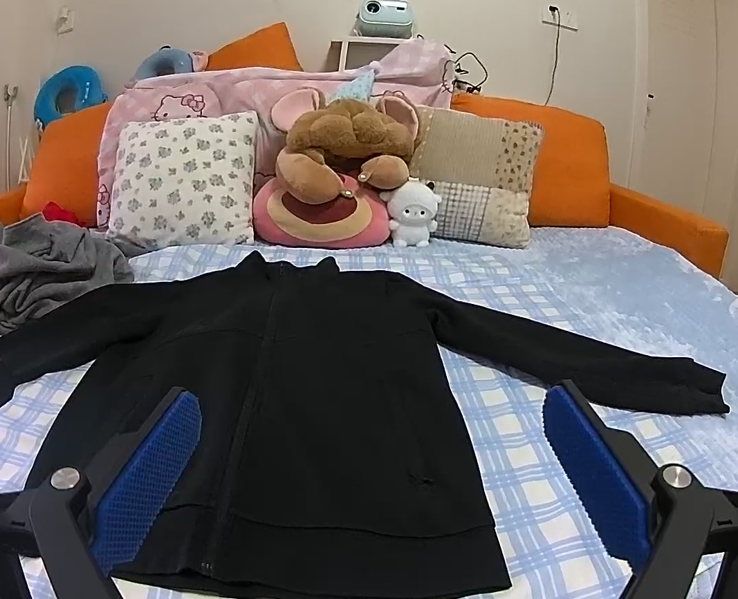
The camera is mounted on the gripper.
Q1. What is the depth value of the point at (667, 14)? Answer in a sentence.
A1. The distance between the camera and the point at (667, 14) comes out to 1.37 m.

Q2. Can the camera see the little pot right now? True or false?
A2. false

